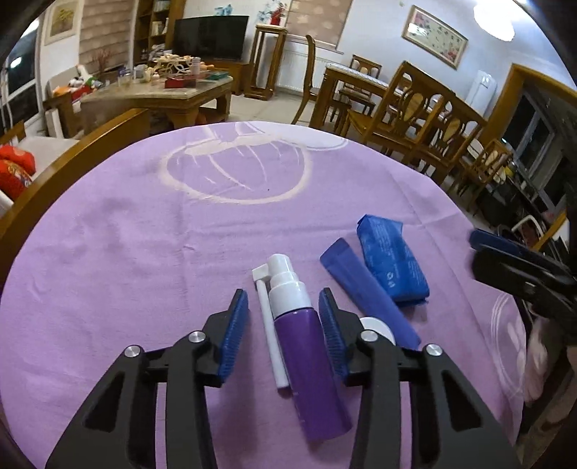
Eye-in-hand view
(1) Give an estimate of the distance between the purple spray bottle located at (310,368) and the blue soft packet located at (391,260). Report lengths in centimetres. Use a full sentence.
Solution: As the crow flies, the purple spray bottle located at (310,368) to the blue soft packet located at (391,260) is 10 cm.
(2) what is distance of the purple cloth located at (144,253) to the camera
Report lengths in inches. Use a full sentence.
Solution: The purple cloth located at (144,253) appears at a camera distance of 5 in.
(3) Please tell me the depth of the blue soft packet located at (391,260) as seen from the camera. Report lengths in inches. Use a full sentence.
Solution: From the viewpoint of this photo, the blue soft packet located at (391,260) is 6 in away.
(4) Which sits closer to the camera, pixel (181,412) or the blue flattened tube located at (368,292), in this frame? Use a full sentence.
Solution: Between pixel (181,412) and the blue flattened tube located at (368,292), the one that comes first in depth is pixel (181,412).
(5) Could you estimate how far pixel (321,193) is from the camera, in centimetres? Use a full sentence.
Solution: In this image, the depth of pixel (321,193) is roughly 21 cm.
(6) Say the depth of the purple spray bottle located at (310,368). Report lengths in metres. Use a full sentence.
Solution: The range from the camera to the purple spray bottle located at (310,368) is 0.09 m.
